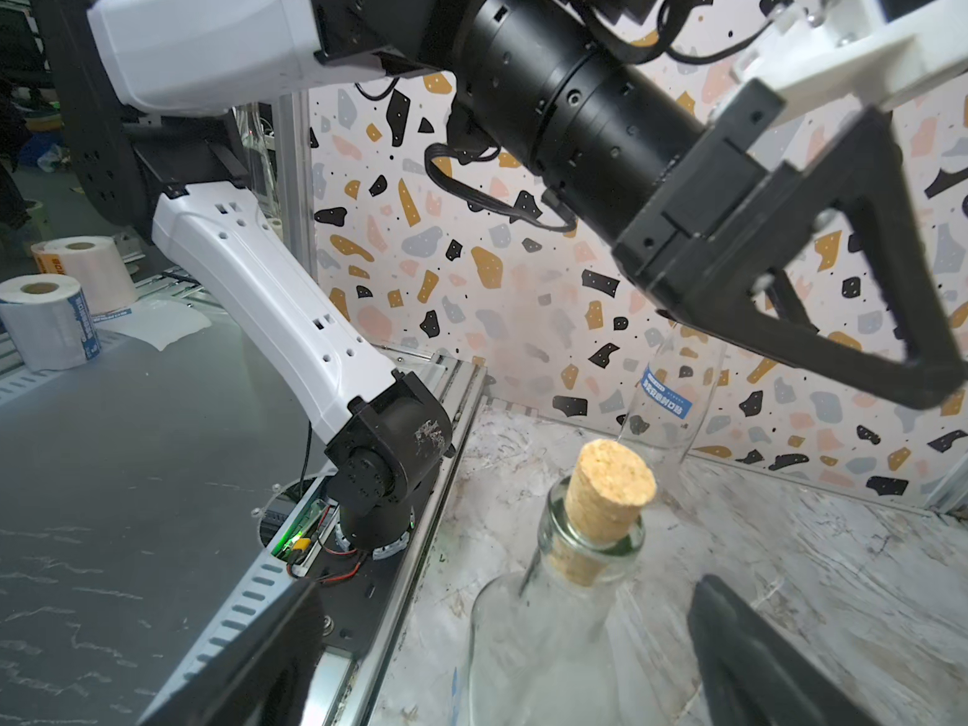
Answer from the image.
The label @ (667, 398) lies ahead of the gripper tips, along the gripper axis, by 0.301 meters.
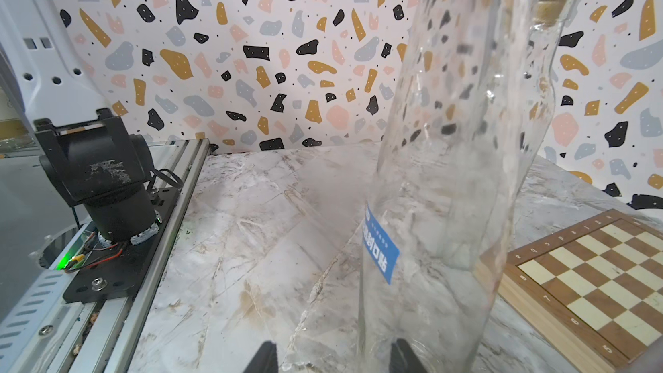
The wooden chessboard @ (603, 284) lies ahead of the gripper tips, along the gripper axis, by 0.151 meters.
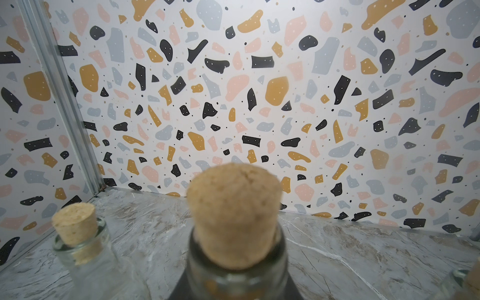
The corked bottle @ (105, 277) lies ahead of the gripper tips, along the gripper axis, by 0.015 meters.
